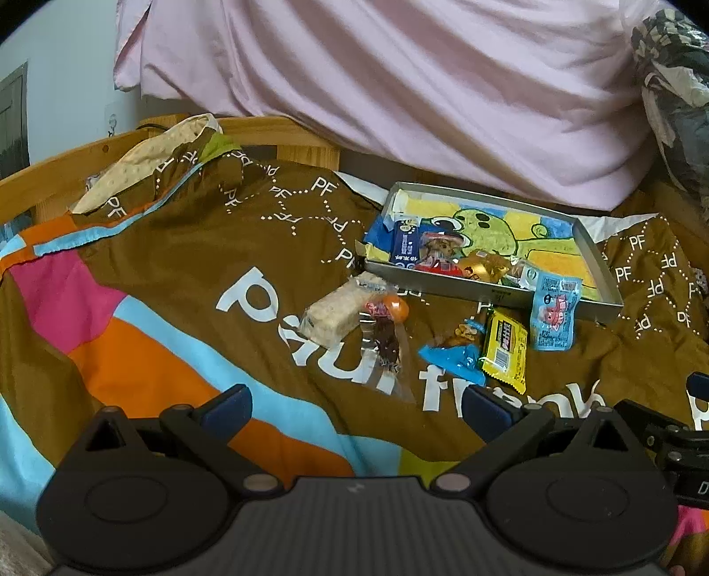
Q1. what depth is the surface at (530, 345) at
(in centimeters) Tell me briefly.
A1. In camera coordinates, the surface at (530, 345) has a depth of 34.7 centimeters.

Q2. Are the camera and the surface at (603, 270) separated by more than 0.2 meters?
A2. Yep

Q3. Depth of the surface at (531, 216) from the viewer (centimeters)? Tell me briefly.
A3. The distance between the lens and the surface at (531, 216) is 52.3 centimeters.

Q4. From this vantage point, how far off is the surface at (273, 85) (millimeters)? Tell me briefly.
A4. In camera coordinates, the surface at (273, 85) has a depth of 486 millimeters.

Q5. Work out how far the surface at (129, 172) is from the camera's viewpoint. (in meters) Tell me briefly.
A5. From the viewpoint of this photo, the surface at (129, 172) is 0.345 meters away.

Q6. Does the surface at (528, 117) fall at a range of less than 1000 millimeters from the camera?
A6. Yep

